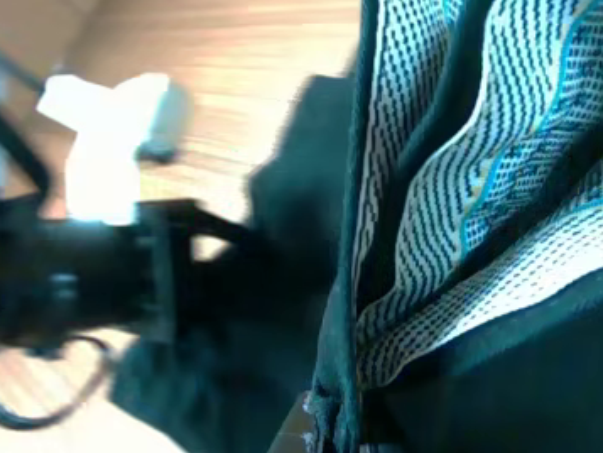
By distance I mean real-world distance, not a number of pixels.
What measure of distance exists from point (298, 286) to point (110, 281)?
10.5cm

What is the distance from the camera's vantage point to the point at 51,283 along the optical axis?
251 millimetres

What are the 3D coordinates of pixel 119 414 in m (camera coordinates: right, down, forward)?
(-0.125, 0.131, 0.394)

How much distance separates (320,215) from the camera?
343 mm

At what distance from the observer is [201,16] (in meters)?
0.556

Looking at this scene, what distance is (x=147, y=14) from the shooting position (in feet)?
2.091

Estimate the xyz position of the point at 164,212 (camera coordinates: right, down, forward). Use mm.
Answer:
(-69, -7, 291)

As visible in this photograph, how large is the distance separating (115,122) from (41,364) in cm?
28.4

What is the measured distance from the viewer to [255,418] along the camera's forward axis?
29.7 centimetres

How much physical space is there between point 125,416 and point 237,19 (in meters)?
0.350

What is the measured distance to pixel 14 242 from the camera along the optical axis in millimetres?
246

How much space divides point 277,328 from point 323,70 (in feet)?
0.652

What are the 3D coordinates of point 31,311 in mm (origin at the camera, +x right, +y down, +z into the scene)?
(-115, 36, 245)

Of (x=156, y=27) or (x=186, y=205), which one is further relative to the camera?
(x=156, y=27)

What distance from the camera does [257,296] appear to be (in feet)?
1.099

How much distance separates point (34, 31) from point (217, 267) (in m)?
0.565

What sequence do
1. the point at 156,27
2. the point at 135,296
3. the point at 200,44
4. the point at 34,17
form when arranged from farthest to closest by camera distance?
the point at 34,17 → the point at 156,27 → the point at 200,44 → the point at 135,296

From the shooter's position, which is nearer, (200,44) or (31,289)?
(31,289)

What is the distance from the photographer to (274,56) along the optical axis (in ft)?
1.481

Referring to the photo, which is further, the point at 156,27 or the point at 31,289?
the point at 156,27

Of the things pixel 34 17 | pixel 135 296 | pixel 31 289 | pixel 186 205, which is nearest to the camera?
pixel 31 289

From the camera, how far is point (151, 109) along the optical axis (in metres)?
0.291

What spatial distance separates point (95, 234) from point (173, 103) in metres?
0.082
